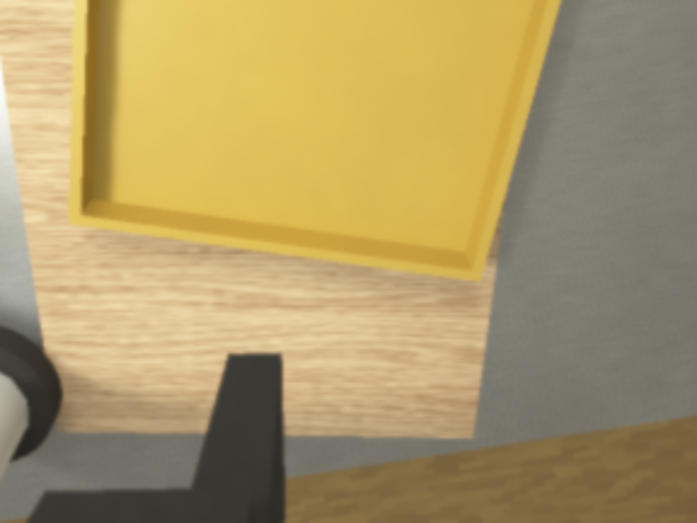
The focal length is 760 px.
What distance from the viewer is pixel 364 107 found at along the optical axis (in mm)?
368

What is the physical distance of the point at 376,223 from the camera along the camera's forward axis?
39.9 cm

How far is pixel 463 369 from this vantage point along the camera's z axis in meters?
0.45

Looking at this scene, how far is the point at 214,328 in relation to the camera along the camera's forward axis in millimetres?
431

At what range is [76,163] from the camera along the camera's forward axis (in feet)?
1.17

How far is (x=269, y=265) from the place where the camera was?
412 millimetres

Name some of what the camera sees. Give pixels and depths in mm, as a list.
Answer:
- tray [303, 52]: 354 mm

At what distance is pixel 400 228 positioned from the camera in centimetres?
40.1

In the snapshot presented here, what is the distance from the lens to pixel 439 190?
1.283 ft
